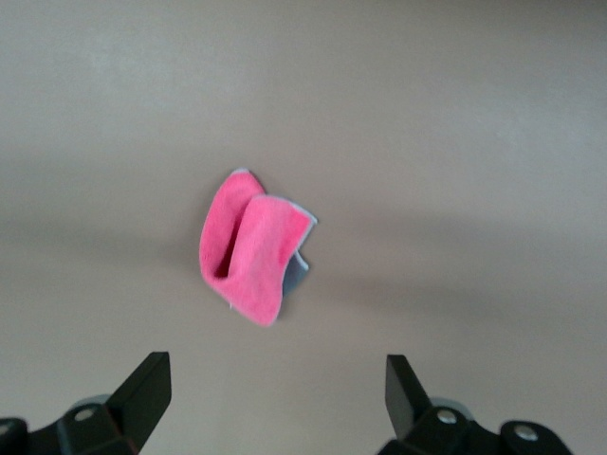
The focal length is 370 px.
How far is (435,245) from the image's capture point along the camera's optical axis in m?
0.45

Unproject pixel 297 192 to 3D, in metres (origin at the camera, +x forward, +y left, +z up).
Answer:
(0.443, 0.010, 0.043)

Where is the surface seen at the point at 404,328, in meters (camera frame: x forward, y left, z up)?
(0.481, -0.129, -0.131)

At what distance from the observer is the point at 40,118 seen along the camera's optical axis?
0.42m

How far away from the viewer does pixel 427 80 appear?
1.341ft

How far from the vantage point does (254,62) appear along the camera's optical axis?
40.7 centimetres

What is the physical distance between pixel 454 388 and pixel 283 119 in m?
0.42

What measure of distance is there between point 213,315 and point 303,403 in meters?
0.18

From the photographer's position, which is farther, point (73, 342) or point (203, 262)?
point (73, 342)

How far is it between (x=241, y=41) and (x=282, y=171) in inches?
5.87

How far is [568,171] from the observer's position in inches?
16.90

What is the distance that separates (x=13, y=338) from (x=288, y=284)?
384 millimetres

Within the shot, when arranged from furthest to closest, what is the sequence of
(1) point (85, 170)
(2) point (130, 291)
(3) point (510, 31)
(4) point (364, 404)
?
(4) point (364, 404) > (2) point (130, 291) > (1) point (85, 170) > (3) point (510, 31)

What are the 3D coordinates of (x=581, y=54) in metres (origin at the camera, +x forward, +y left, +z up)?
(0.400, -0.303, 0.192)

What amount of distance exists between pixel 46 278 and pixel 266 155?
12.98 inches

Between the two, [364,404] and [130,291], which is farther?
[364,404]

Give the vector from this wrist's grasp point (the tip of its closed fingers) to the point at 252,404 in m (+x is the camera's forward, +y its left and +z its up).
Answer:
(0.350, 0.064, -0.187)

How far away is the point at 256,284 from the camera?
41.1cm

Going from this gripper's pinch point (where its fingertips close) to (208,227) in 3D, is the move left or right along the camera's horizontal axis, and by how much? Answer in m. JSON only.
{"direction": "left", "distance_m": 0.097}

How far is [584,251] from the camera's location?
45.2cm

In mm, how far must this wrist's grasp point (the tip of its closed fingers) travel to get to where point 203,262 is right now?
258

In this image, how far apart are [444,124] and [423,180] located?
6.7 centimetres

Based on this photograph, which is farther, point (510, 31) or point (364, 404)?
point (364, 404)

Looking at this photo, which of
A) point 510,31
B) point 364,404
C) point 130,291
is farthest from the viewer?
point 364,404

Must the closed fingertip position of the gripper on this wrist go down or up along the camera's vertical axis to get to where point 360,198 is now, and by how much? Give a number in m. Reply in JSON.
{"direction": "up", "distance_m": 0.096}

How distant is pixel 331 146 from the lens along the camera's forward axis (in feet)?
1.41

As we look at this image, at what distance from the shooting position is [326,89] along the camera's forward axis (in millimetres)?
413
